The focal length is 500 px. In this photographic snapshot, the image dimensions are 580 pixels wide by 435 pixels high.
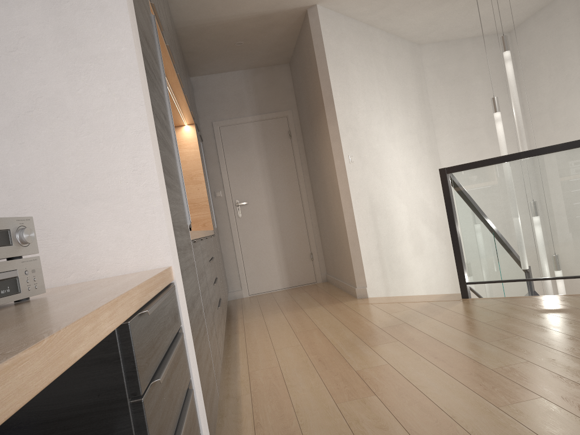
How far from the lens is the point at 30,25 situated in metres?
1.41

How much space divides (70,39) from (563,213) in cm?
315

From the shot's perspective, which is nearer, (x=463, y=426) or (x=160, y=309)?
(x=160, y=309)

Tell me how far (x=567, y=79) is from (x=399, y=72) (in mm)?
1845

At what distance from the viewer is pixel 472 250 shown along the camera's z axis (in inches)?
148

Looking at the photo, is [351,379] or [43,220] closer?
[43,220]

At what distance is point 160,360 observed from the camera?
102 cm

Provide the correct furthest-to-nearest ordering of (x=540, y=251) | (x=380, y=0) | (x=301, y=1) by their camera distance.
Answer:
(x=380, y=0) > (x=301, y=1) > (x=540, y=251)

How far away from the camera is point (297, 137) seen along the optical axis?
6118mm

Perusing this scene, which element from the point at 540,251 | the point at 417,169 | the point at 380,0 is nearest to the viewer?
the point at 540,251

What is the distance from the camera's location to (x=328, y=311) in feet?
13.9

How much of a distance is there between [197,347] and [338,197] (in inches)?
123

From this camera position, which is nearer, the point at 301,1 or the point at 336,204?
the point at 301,1

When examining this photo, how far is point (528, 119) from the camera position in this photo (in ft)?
21.0

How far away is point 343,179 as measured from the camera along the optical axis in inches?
180

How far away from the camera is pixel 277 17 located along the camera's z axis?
468 centimetres

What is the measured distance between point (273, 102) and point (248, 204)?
4.19 ft

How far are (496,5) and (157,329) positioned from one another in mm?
5612

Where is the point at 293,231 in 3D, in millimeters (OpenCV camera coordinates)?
(38, 168, 6084)

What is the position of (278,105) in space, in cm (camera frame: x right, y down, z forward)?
(-13, -136, 610)

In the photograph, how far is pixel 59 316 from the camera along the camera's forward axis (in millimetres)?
648

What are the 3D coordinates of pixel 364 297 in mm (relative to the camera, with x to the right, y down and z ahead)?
(675, 727, 4553)

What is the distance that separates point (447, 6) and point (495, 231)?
108 inches
